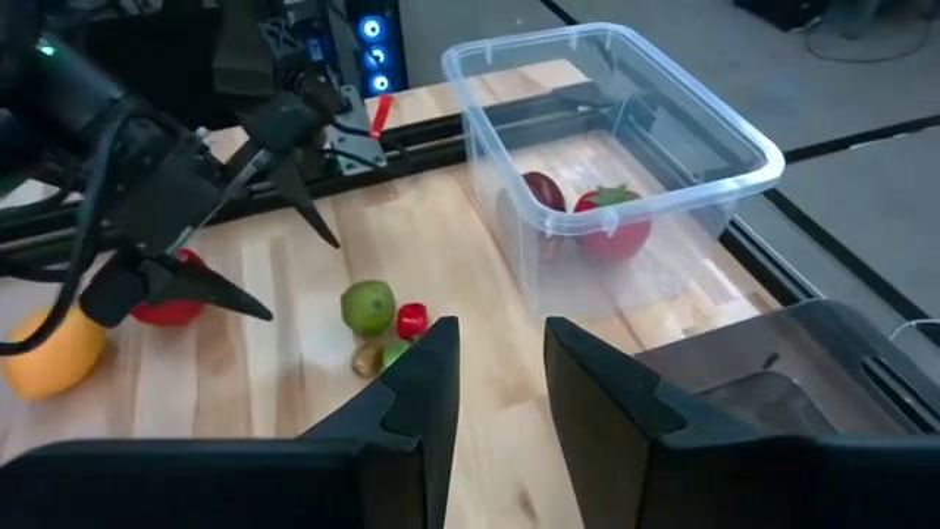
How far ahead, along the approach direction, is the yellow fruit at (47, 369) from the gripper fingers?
21 cm
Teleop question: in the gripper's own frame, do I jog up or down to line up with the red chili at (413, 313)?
down
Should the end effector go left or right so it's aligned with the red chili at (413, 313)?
left
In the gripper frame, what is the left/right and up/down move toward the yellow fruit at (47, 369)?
left: 33 cm and down: 15 cm
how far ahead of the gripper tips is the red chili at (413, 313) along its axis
26 cm
